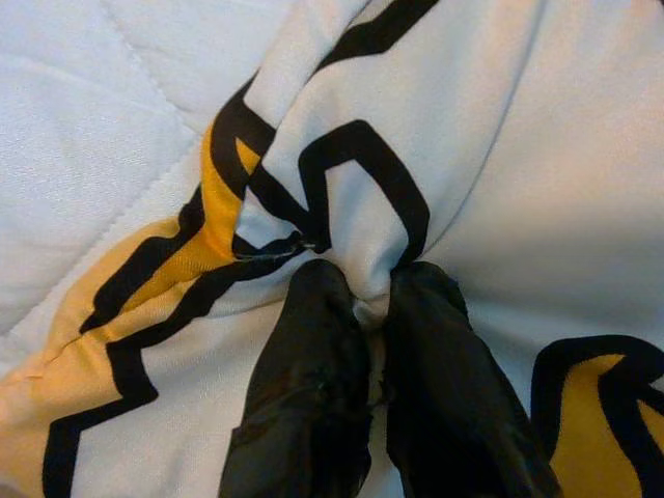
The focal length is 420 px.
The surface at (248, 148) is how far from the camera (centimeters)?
8.1 centimeters
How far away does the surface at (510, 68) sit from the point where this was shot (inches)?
2.9 inches
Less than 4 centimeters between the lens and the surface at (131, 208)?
No
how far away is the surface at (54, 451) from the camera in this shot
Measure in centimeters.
10.2 centimeters
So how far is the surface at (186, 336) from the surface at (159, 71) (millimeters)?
60 millimeters
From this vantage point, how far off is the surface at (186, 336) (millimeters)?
97 millimeters
